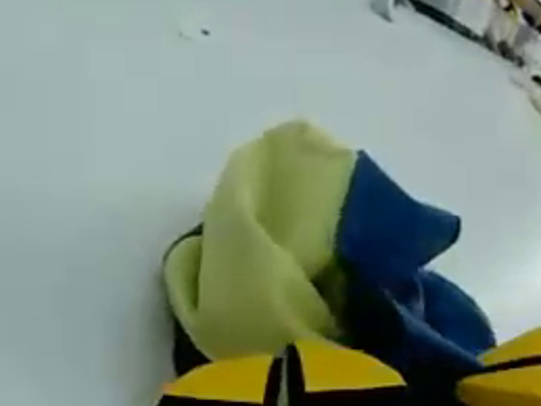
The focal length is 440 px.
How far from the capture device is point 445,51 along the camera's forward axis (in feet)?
3.39

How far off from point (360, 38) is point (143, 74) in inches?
18.69

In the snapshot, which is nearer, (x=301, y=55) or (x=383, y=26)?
(x=301, y=55)

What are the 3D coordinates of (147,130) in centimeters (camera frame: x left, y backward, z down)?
(8.3, -28.8, -4.7)

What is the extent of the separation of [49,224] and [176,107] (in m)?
0.15

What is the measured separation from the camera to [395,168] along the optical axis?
1.369 ft

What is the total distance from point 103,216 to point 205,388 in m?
0.15

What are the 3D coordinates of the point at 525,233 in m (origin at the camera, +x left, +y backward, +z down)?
(-0.298, -0.461, 0.043)

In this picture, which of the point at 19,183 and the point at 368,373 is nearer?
the point at 368,373

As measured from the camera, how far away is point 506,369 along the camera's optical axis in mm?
149

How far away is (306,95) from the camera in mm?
440

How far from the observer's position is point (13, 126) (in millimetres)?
232

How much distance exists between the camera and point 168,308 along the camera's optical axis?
0.21 metres

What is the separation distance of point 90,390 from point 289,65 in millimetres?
400

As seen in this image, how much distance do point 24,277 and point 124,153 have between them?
0.357 ft

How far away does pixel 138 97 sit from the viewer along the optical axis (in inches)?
12.13

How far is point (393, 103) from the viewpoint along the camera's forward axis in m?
0.54

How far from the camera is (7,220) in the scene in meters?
0.19

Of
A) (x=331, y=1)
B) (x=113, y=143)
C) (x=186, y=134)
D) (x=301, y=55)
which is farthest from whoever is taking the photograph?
(x=331, y=1)

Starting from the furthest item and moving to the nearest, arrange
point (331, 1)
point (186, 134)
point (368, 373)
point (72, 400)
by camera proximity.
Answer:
1. point (331, 1)
2. point (186, 134)
3. point (72, 400)
4. point (368, 373)

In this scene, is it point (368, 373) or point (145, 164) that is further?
point (145, 164)

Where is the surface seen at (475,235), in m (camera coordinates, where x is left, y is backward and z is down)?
(-0.197, -0.397, 0.035)

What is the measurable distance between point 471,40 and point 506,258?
4.513 feet
